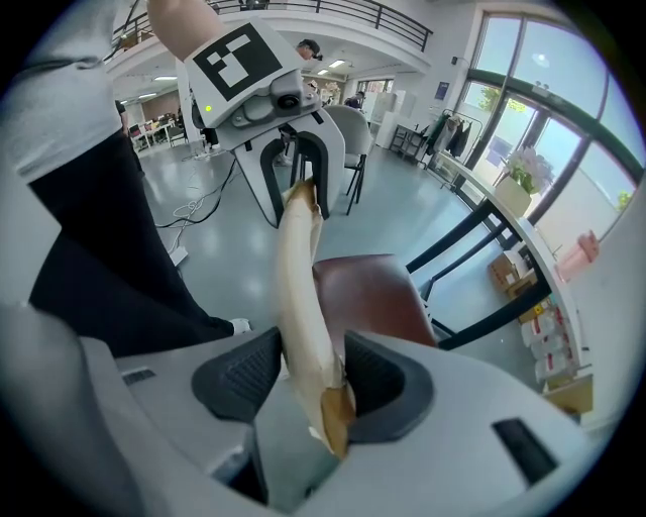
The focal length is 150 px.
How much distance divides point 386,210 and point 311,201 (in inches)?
63.39

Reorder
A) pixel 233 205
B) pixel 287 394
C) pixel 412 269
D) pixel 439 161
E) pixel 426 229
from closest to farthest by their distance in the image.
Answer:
pixel 287 394 → pixel 412 269 → pixel 233 205 → pixel 426 229 → pixel 439 161

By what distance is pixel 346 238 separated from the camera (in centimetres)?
116.4

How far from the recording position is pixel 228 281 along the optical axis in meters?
0.821

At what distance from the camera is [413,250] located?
1211mm

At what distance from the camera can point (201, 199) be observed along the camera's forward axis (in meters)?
1.234

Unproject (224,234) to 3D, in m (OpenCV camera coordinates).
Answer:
(-0.665, -0.162, 1.015)

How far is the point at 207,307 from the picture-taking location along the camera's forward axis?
2.342 feet

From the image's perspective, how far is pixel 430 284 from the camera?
984 mm

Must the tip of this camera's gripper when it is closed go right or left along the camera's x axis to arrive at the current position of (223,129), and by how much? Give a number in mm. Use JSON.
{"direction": "left", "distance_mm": 79}

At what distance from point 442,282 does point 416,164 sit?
3.695m

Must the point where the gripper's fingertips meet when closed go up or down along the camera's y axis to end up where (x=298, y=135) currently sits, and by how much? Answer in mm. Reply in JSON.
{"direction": "up", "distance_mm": 170}

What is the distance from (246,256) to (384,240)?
107.5cm

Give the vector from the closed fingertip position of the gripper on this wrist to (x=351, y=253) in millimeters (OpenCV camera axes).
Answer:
(271, -74, 976)

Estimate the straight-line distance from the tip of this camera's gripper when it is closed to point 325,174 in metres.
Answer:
0.142

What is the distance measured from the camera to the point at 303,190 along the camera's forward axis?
15.9cm

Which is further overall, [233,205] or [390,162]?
[390,162]

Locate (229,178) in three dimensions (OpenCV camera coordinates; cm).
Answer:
(-98.2, -90.4, 149.7)

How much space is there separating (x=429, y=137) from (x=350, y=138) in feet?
10.778

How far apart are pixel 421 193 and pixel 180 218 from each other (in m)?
3.125

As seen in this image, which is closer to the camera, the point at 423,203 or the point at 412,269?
the point at 412,269

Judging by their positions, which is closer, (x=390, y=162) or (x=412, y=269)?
(x=412, y=269)

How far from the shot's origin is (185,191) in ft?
4.269

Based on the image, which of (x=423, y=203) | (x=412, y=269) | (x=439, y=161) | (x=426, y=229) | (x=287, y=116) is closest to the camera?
(x=287, y=116)

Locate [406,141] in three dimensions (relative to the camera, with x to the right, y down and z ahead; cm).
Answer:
(236.7, -299.5, 304.3)

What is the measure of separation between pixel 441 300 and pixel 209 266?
1664 mm

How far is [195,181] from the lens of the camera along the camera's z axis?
4.706ft
